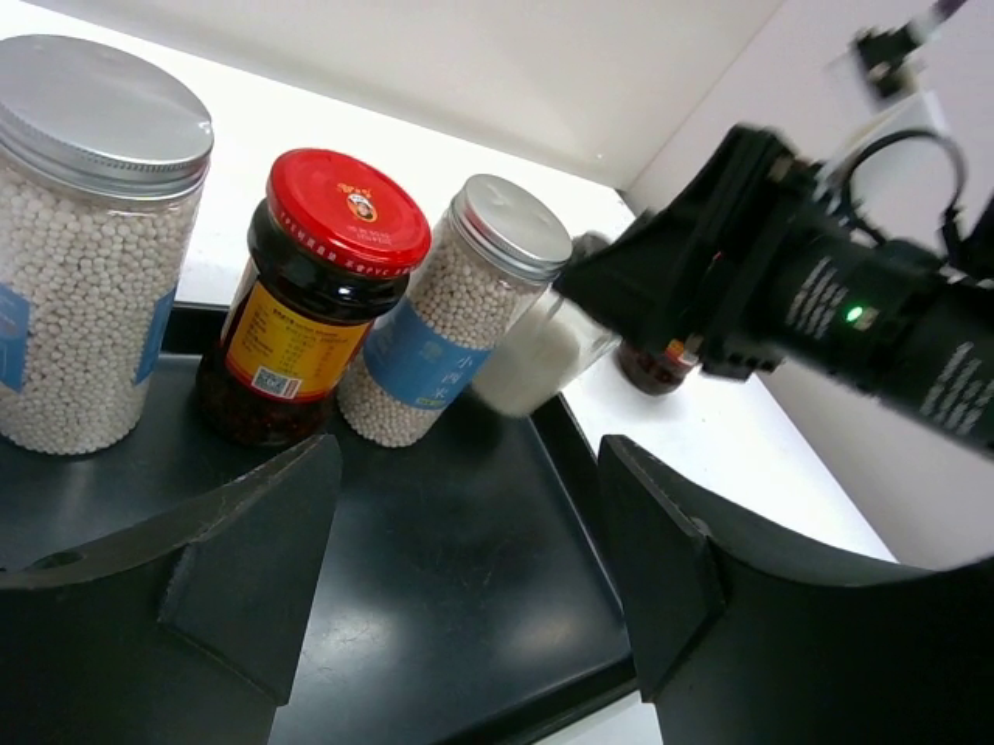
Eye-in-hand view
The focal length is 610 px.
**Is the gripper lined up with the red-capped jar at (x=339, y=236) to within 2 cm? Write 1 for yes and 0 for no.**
0

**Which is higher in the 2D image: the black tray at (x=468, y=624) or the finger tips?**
the finger tips

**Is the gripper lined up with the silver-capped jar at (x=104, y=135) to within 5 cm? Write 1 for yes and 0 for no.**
0

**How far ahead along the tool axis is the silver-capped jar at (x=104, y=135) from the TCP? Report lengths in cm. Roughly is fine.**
7 cm

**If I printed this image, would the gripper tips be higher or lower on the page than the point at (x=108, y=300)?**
lower

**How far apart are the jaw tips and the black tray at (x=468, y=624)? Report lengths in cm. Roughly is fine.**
18 cm

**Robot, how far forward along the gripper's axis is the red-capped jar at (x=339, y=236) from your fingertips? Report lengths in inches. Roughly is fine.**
4 in

